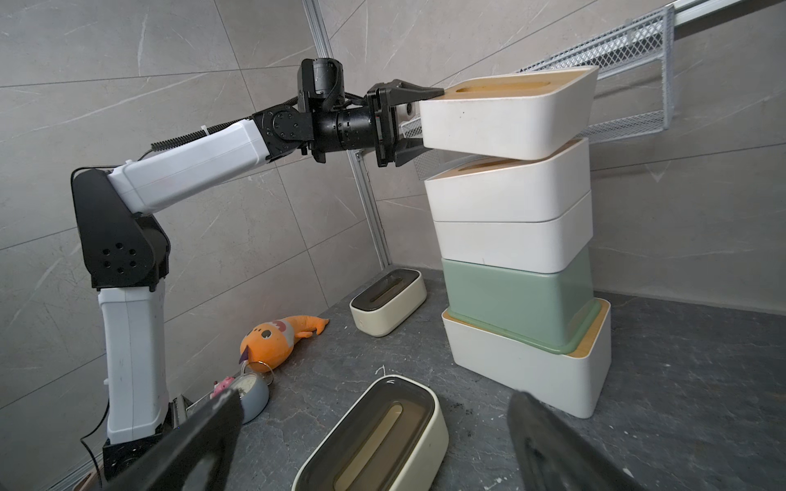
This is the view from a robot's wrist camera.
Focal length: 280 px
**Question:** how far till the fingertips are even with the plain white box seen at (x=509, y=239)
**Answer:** 24.0cm

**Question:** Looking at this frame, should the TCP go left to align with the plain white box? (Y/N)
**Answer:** N

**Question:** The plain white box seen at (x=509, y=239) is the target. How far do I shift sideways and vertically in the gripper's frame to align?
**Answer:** 15.6cm to the right, 5.5cm down

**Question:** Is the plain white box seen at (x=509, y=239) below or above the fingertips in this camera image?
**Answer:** above

